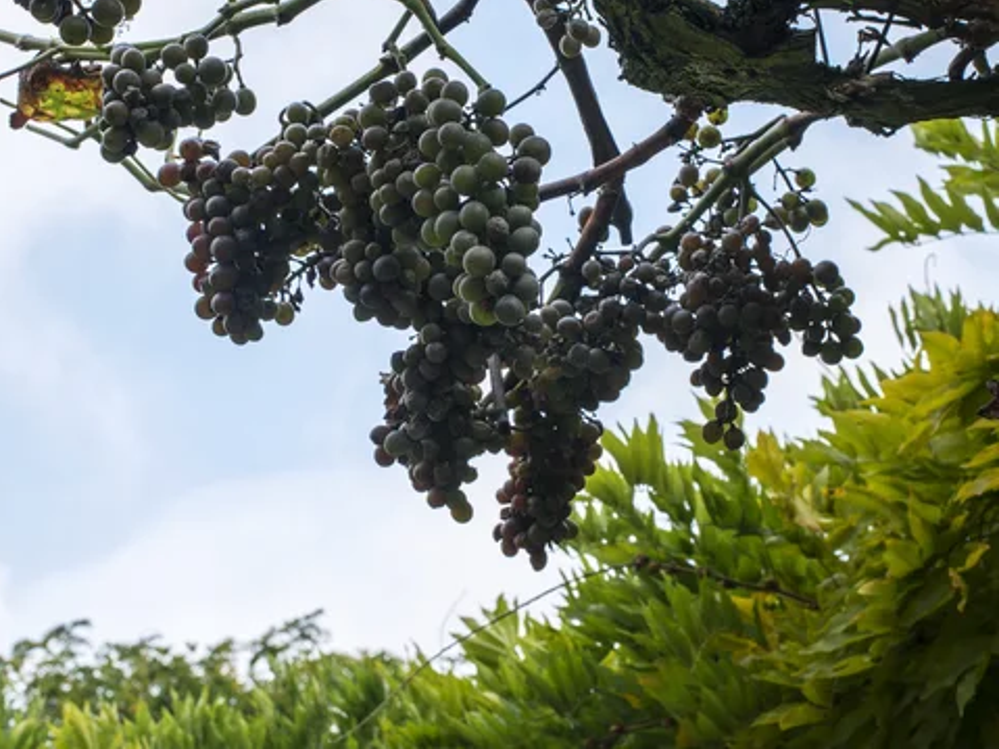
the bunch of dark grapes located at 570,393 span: 14.9 cm.
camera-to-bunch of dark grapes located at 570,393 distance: 98.0 cm.
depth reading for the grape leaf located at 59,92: 102.7 cm.
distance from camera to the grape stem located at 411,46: 95.1 cm.
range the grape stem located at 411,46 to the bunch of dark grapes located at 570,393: 17.7 cm.
